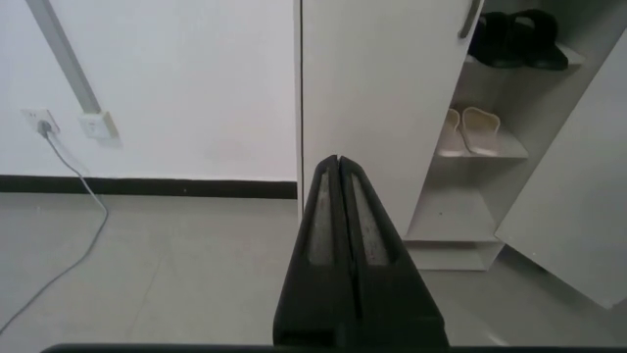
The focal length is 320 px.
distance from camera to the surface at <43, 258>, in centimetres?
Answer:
80.8
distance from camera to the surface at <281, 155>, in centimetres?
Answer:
86.4
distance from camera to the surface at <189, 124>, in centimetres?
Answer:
80.3
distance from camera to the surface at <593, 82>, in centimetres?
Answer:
46.9
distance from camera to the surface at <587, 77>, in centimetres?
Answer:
49.1
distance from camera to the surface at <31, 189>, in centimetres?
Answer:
96.3
